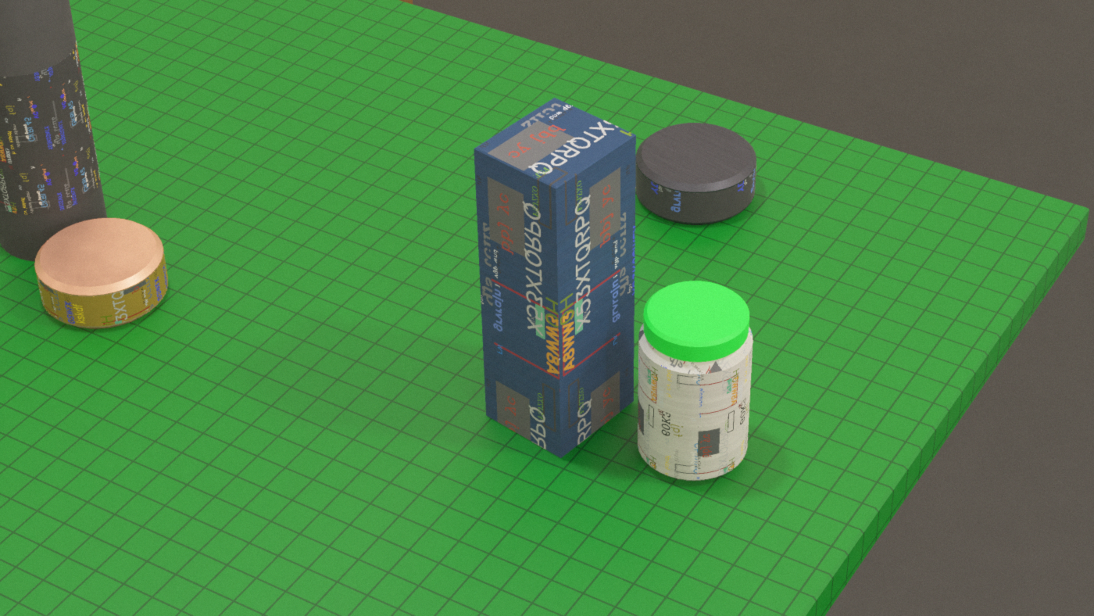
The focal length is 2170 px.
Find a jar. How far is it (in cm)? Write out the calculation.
Position in the image: (694, 381)
Endpoints: (693, 480), (696, 281)
Apparent size = sqrt((696 - 693)**2 + (480 - 281)**2) = 199 px
True size ~ 12.0 cm
Distance = focal length * true size / apparent size = 2170 * 12.0 / 199 = 130.9 cm
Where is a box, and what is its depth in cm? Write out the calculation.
Position in the image: (557, 273)
Endpoints: (554, 98), (554, 454)
Apparent size = 454 - 98 = 356 px
True size ~ 22.0 cm
Distance = focal length * true size / apparent size = 2170 * 22.0 / 356 = 134.1 cm
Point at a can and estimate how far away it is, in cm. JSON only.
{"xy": [695, 173], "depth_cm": 150.9}
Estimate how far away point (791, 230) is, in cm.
151.4
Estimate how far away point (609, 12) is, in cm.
351.2
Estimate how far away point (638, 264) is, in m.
1.486
